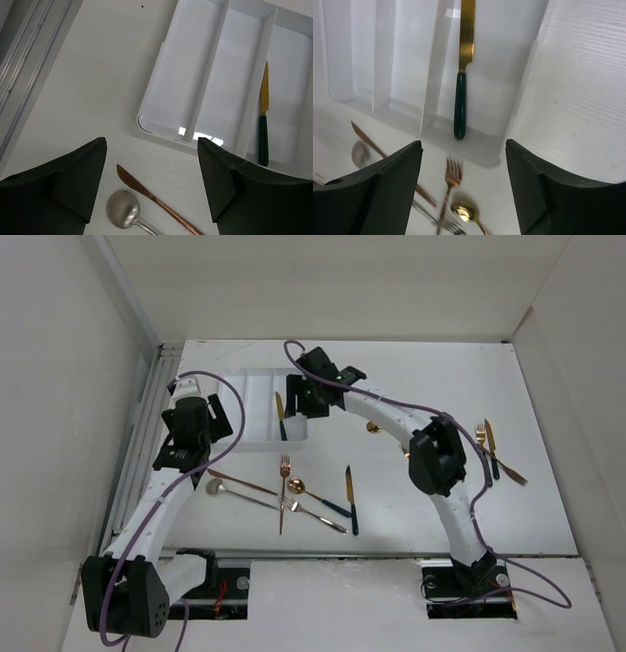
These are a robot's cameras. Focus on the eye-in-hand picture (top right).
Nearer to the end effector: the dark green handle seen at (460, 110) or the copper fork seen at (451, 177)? the dark green handle
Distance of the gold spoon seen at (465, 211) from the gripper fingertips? 174mm
